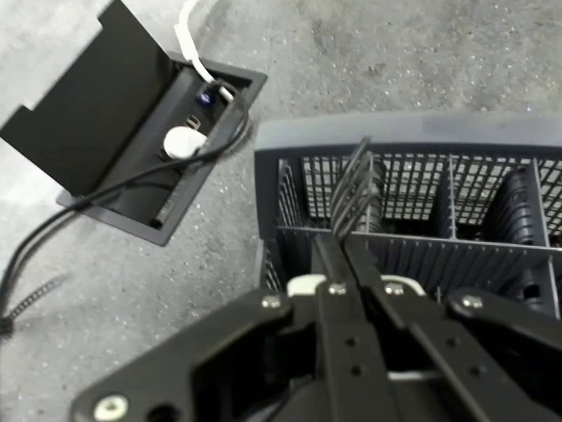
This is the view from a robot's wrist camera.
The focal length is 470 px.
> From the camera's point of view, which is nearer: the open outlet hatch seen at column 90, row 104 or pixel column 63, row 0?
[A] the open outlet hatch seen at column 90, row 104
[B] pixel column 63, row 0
A
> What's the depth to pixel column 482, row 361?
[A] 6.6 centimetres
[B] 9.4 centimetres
B
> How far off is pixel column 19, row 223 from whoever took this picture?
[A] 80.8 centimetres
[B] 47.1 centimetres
B
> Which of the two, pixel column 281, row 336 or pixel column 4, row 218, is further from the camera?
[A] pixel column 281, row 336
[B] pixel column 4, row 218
B
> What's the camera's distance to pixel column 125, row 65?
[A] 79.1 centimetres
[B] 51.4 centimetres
B
